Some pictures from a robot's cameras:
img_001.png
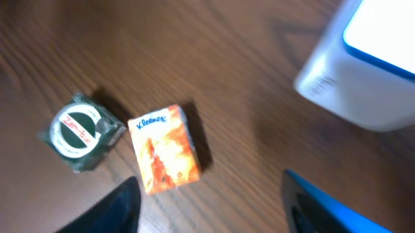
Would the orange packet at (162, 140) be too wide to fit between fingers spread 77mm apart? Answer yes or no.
no
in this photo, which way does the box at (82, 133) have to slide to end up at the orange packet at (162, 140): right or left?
right
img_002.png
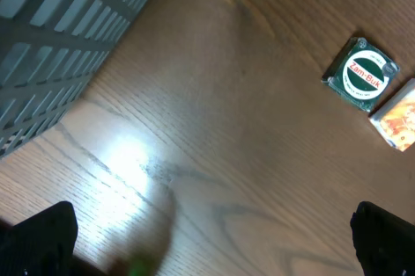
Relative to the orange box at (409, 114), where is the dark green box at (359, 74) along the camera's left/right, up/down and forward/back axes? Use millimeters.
left by 61, up by 44 and back by 3
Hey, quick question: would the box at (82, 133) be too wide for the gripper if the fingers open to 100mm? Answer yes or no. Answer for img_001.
no
